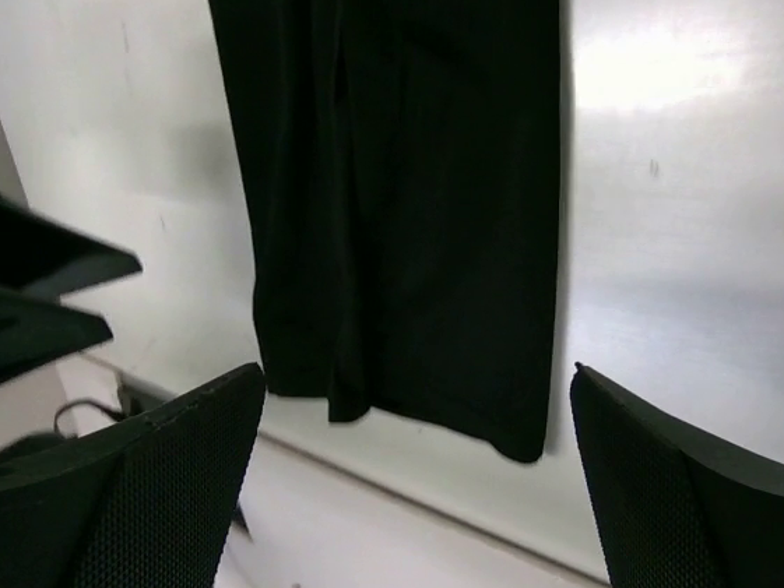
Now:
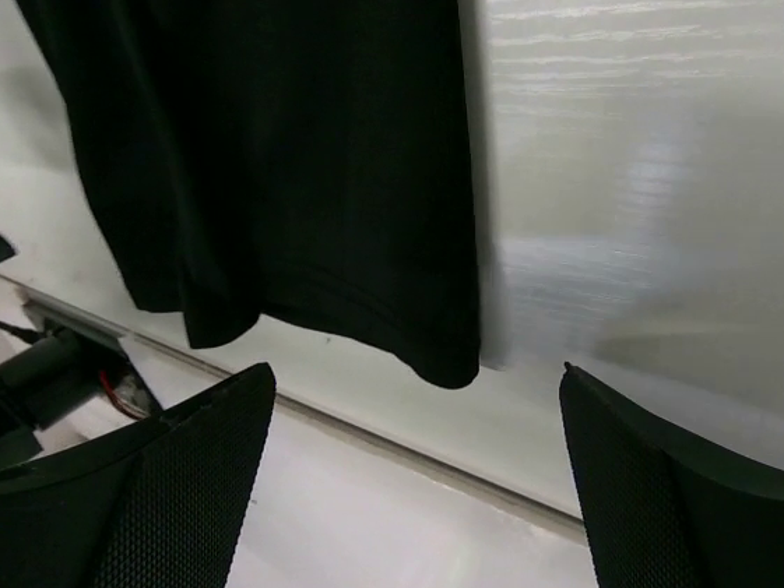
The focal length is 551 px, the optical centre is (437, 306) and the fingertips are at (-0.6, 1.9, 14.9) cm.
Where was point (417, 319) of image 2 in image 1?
[505, 411]
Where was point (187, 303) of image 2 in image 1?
[333, 390]
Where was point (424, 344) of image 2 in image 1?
[508, 430]
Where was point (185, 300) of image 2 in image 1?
[331, 388]
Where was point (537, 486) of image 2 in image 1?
[590, 562]
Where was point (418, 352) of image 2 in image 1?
[502, 437]
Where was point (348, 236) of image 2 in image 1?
[462, 352]
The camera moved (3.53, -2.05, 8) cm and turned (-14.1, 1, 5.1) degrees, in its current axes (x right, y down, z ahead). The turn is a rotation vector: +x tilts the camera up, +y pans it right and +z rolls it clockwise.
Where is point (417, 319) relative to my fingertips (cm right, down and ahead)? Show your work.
Same point in image 1: (505, 411)
Lens distortion: small
Without the rotation = (505, 411) rotated by (14.1, -1, -5.1) degrees = (497, 268)
Parallax in x = 497 - 417 = 80 px
Pixels from centre = 497 - 437 = 60 px
Depth = (focal length * move right - pixels from centre * move ahead) / parallax = (551 * 3.53 - 60 * 8) / 80 = (1945.03 - 480) / 80 = 1465.03 / 80 = 18.3 cm
Right of the camera = (x - centre x) * depth / focal length = (417 - 437) * 18.3 / 551 = -0.7 cm
Down from the camera = (y - centre y) * depth / focal length = (319 - 306) * 18.3 / 551 = 0.4 cm
Offset = (right, down, depth) - fingertips = (-0.7, 0.4, 18.3) - (-0.6, 1.9, 14.9) = (-0.1, -1.5, 3.4) cm
Between the fingers? no
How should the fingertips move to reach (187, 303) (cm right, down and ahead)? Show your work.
Same point in image 1: (333, 390)
Lens distortion: small
Without the rotation = (333, 390) rotated by (14.1, -1, -5.1) degrees = (326, 263)
Parallax in x = 326 - 187 = 139 px
Pixels from centre = 326 - 437 = -111 px
Depth = (focal length * move right - pixels from centre * move ahead) / parallax = (551 * 3.53 - (-111) * 8) / 139 = (1945.03 - (-888)) / 139 = 2833.03 / 139 = 20.4 cm
Right of the camera = (x - centre x) * depth / focal length = (187 - 437) * 20.4 / 551 = -9.3 cm
Down from the camera = (y - centre y) * depth / focal length = (303 - 306) * 20.4 / 551 = -0.1 cm
Offset = (right, down, depth) - fingertips = (-9.3, -0.1, 20.4) - (-0.6, 1.9, 14.9) = (-8.7, -2.0, 5.5) cm
Between the fingers? no
